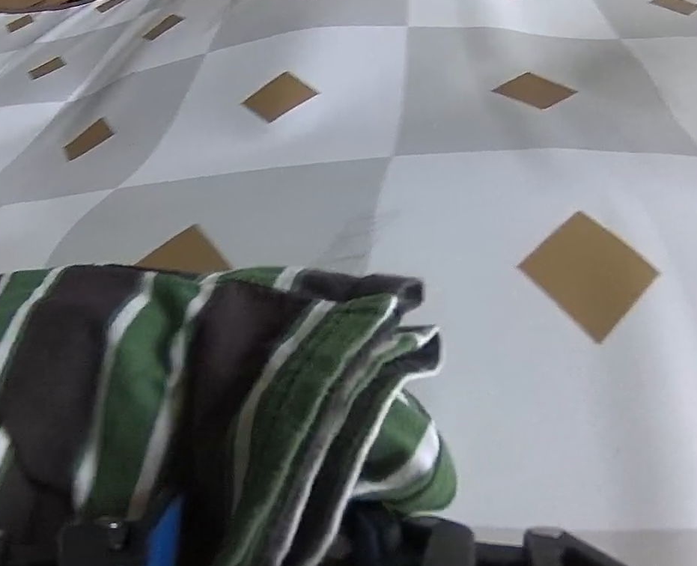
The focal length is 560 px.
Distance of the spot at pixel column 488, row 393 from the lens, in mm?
178 mm

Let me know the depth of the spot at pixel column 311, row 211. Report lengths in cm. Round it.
25 cm

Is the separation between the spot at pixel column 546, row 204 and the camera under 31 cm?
yes

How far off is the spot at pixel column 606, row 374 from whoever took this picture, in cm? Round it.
17 cm

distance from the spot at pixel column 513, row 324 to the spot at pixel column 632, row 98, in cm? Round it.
22 cm

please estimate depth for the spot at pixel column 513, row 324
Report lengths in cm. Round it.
19 cm

